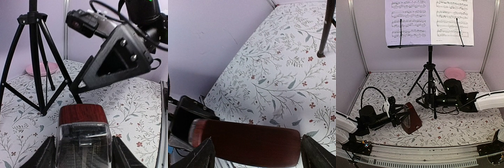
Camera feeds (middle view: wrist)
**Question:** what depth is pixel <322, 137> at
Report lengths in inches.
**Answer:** About 7.7 inches from the camera.

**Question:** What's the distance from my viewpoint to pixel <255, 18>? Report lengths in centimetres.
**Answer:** Approximately 65.8 centimetres.

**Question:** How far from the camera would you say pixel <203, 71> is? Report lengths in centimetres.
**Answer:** 62.8 centimetres, roughly.

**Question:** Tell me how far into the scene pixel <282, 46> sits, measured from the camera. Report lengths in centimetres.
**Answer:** 40.5 centimetres from the camera.

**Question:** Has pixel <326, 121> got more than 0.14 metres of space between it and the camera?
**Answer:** Yes

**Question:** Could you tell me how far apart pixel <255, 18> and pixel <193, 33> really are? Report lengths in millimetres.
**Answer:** About 375 millimetres apart.

